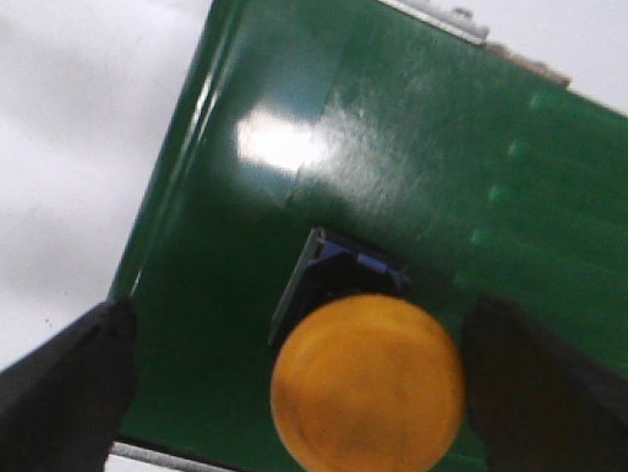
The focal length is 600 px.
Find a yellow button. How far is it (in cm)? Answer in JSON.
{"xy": [367, 381], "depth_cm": 12.0}
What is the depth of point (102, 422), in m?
0.104
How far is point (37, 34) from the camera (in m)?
0.226
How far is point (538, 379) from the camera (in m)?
0.092
